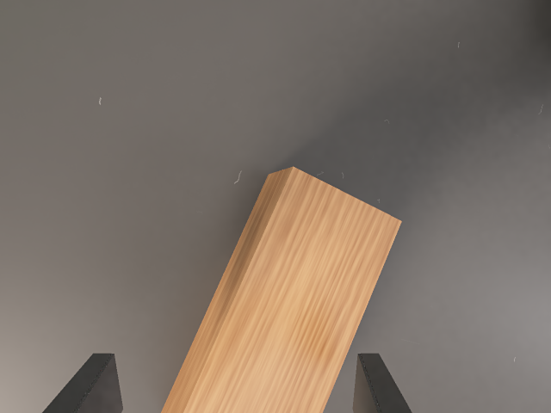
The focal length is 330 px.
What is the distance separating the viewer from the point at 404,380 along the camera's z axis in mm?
161

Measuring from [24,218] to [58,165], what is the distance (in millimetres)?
23

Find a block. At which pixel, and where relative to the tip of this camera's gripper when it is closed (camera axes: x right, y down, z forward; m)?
[286, 302], offset (0.014, -0.020, 0.011)

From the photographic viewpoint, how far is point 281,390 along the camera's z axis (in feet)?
0.353

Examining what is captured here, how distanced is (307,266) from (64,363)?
100mm

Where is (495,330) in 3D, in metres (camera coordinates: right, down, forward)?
(0.114, 0.064, 0.173)

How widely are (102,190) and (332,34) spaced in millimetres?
117

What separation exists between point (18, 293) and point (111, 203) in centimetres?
4.5

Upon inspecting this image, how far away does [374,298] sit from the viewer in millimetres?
156

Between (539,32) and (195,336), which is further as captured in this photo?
(539,32)

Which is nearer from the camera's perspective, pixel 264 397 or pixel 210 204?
pixel 264 397

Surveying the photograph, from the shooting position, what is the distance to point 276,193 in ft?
0.367

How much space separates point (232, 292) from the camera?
110 mm

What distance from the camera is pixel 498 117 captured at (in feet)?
0.556

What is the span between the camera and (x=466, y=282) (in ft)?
0.550

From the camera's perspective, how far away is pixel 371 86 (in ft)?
0.500

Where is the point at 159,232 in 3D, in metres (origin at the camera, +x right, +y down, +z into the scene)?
(-0.046, 0.010, 0.132)

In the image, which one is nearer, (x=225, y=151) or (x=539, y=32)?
(x=225, y=151)
